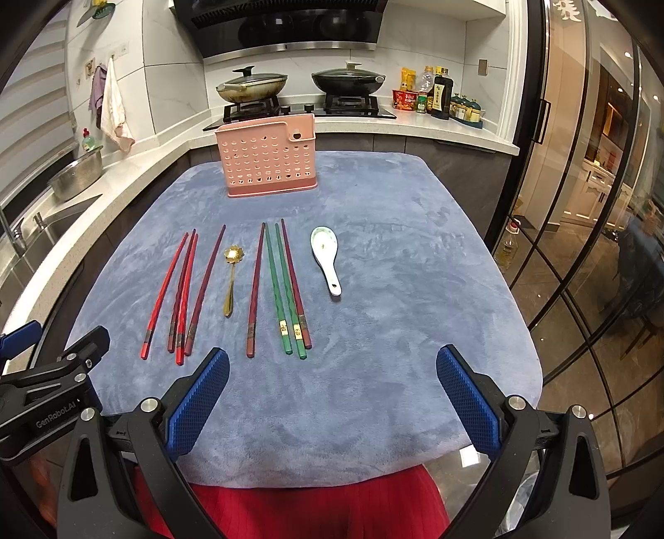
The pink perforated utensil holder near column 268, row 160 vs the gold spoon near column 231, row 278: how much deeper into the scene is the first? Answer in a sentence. Depth difference is 10.6 cm.
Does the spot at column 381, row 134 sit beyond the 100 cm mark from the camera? no
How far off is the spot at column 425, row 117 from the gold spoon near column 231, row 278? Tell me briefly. Around 109.8 cm, point to point.
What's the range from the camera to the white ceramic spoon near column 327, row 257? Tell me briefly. 33.9 cm, roughly.
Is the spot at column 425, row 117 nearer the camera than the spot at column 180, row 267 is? no
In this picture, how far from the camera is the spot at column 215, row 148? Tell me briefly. Maybe 77.5 cm.
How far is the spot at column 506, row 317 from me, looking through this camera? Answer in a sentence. The spot at column 506, row 317 sits about 27.4 cm away.
